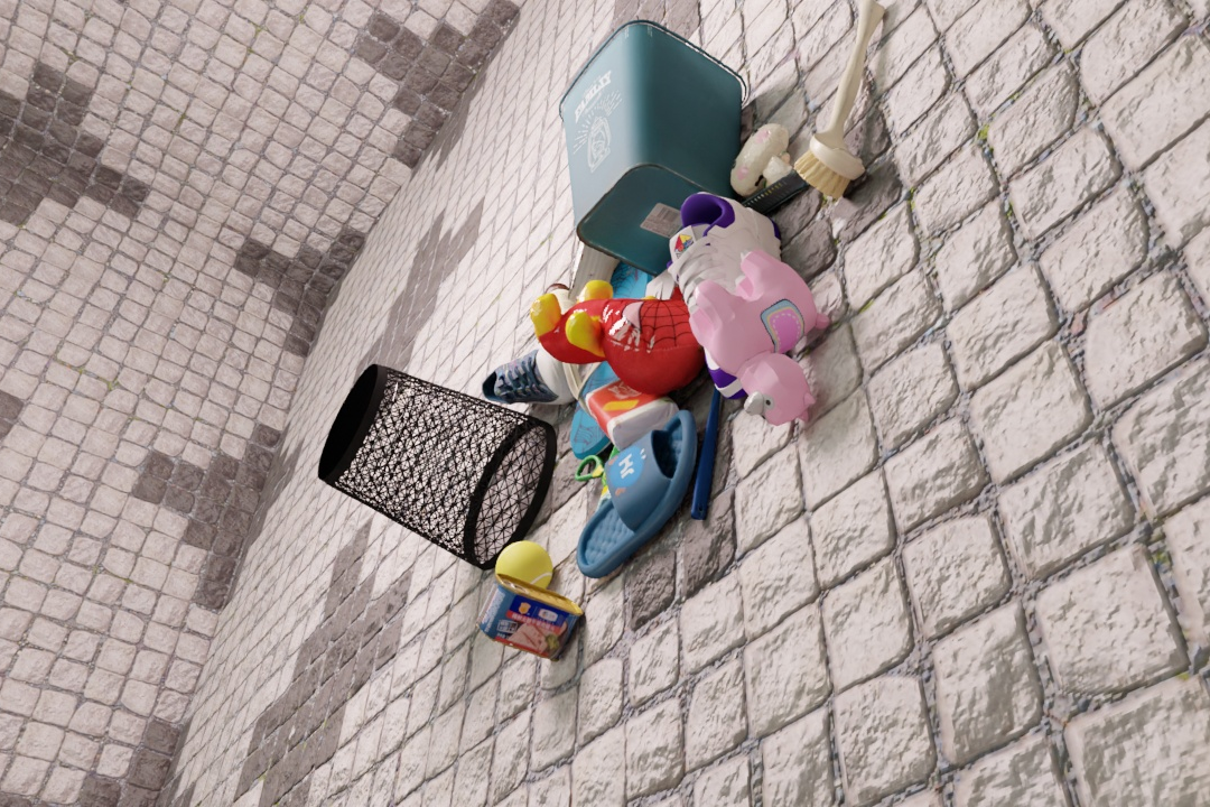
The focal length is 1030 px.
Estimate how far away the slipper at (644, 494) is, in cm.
104.4
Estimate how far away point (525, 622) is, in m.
1.05
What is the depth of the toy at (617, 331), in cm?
111.6
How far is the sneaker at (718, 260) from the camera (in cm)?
102.5
